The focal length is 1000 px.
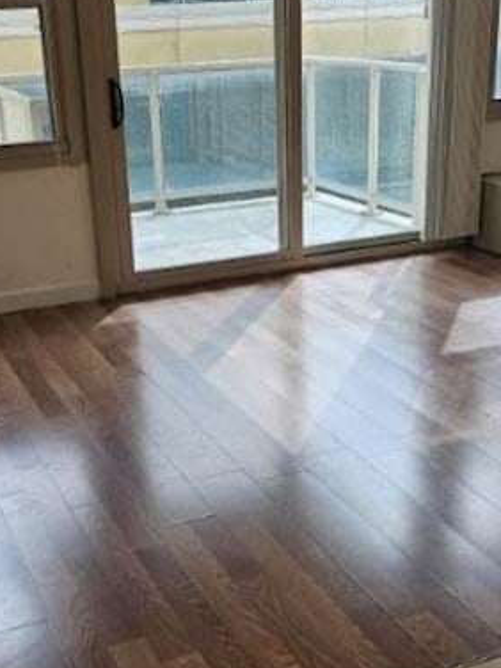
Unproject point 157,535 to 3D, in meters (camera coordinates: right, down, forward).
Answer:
(-0.28, 0.60, 2.92)

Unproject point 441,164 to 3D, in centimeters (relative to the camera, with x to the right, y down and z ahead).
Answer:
(106, -94, 559)

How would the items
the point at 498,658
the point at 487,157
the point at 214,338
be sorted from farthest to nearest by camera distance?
1. the point at 487,157
2. the point at 214,338
3. the point at 498,658

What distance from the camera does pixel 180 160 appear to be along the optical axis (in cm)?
526

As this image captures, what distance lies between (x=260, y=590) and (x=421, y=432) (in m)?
1.10

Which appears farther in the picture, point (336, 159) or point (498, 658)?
point (336, 159)

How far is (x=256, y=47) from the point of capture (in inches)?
204

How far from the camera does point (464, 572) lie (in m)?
2.69

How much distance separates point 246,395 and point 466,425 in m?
0.85

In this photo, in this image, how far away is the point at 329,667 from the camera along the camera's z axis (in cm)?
233

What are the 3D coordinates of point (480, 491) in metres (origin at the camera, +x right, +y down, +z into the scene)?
(0.72, 0.49, 3.11)

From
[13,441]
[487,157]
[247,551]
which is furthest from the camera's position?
[487,157]

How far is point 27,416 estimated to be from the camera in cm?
375

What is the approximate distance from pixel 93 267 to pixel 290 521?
8.09ft

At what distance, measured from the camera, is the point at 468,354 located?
4250mm

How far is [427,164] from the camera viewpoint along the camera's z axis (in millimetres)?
5615

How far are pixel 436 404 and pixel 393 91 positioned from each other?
260 centimetres

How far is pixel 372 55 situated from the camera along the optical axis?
5.66 metres

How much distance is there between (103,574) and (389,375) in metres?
1.70

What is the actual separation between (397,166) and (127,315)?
2.00 meters

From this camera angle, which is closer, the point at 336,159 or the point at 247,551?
the point at 247,551

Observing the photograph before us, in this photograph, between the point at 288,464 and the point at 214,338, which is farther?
the point at 214,338

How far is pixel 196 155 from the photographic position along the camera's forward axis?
5284 mm
